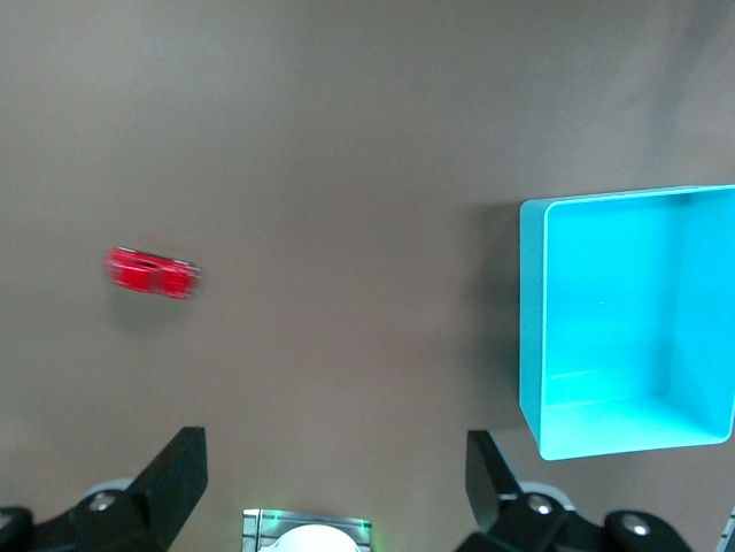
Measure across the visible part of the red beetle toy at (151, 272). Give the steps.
True span ≈ 4.6 cm
Opposite edges: (147, 292), (155, 255)
Span in pixels = √((155 − 147)² + (292 − 255)²) = 38 px
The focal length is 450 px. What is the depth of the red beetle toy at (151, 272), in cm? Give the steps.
Distance = focal length × true span / span in pixels = 450 × 4.6 / 38 = 54.5 cm
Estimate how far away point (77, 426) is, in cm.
62.7
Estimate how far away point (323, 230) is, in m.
0.568
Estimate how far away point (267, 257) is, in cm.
57.4
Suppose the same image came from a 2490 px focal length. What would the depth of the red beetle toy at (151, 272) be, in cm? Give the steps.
Distance = focal length × true span / span in pixels = 2490 × 4.6 / 38 = 301.4 cm
